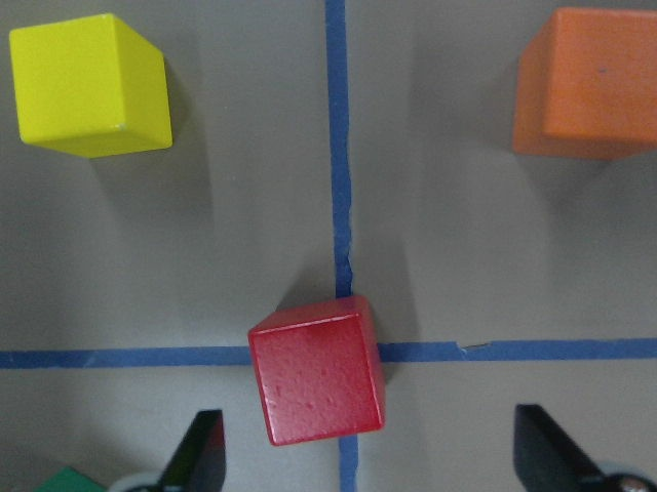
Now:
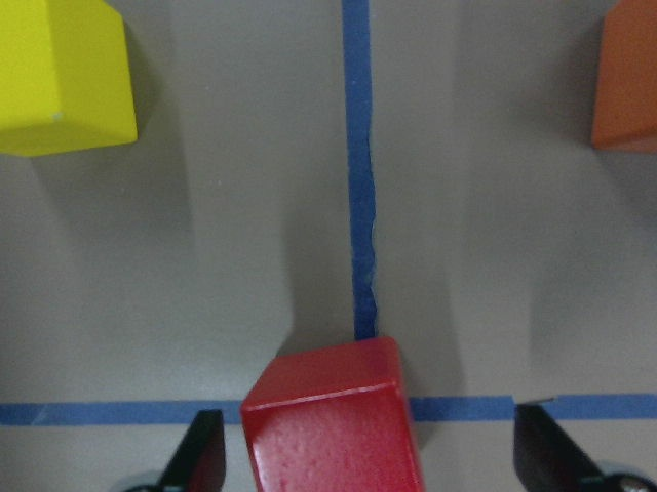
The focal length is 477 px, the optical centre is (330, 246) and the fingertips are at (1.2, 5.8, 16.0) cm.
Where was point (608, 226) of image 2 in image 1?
[526, 211]
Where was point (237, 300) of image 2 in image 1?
[246, 268]
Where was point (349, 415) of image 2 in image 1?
[325, 337]
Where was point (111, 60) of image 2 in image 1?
[156, 87]
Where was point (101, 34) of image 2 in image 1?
[150, 68]
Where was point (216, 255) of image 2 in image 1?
[230, 233]
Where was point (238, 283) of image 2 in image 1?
[247, 254]
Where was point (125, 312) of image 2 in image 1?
[159, 277]
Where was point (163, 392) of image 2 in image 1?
[188, 340]
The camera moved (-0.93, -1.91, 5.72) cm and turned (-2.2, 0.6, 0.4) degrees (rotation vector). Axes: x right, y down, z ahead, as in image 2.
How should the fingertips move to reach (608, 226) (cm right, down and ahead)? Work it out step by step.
Match in image 1: (526, 211)
Lens distortion: small
With the camera's turn undone = (526, 211) rotated by (2.2, -0.6, -0.4) degrees = (521, 191)
Parallax in x = 521 - 608 = -87 px
Pixels from centre = 521 - 330 = 191 px
Depth = (focal length · move right - pixels from centre · move ahead) / parallax = (477 · (-0.93) - 191 · 5.72) / (-87) = (-443.61 - 1092.52) / (-87) = -1536.13 / (-87) = 17.7 cm
Right of the camera = (x - centre x) · depth / focal length = (608 - 330) · 17.7 / 477 = 10.3 cm
Down from the camera = (y - centre y) · depth / focal length = (226 - 246) · 17.7 / 477 = -0.7 cm
Offset = (right, down, depth) - fingertips = (10.3, -0.7, 17.7) - (1.2, 5.8, 16.0) = (9.1, -6.5, 1.7) cm
If I closed now, would that point be between the fingertips? no
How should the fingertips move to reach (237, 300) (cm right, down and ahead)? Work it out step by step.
Match in image 1: (246, 268)
Lens distortion: small
With the camera's turn undone = (246, 268) rotated by (2.2, -0.6, -0.4) degrees = (241, 250)
Parallax in y = 250 - 300 = -50 px
Pixels from centre = 250 - 246 = 4 px
Depth = (focal length · move down - pixels from centre · move ahead) / parallax = (477 · (-1.91) - 4 · 5.72) / (-50) = (-911.07 - 22.88) / (-50) = -933.95 / (-50) = 18.7 cm
Right of the camera = (x - centre x) · depth / focal length = (237 - 330) · 18.7 / 477 = -3.6 cm
Down from the camera = (y - centre y) · depth / focal length = (300 - 246) · 18.7 / 477 = 2.1 cm
Offset = (right, down, depth) - fingertips = (-3.6, 2.1, 18.7) - (1.2, 5.8, 16.0) = (-4.8, -3.7, 2.7) cm
If I closed now, would that point be between the fingertips? no
